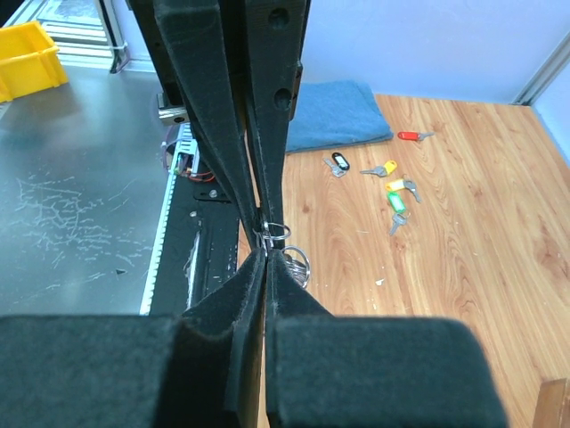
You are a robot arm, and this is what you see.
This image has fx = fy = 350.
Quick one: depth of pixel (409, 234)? Approximately 24.0 inches.
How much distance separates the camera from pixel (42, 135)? Looks like 25.5 inches.
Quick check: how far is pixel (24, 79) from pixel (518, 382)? approx 39.4 inches
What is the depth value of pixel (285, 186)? 25.3 inches.
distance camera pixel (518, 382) I'd say 19.1 inches.
